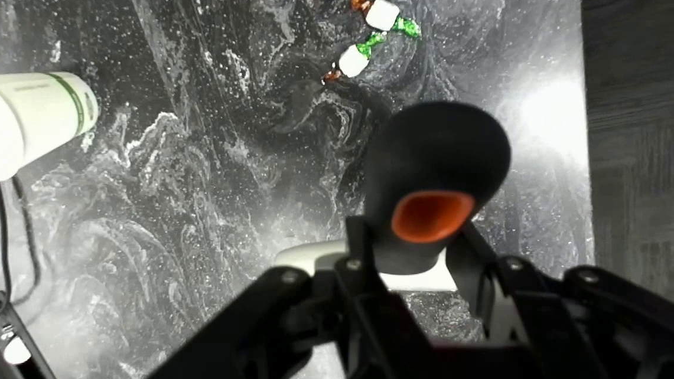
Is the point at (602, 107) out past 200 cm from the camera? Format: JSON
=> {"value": false}
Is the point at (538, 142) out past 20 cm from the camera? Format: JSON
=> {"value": true}
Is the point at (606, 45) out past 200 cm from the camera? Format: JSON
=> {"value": false}
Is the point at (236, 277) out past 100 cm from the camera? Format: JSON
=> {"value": false}
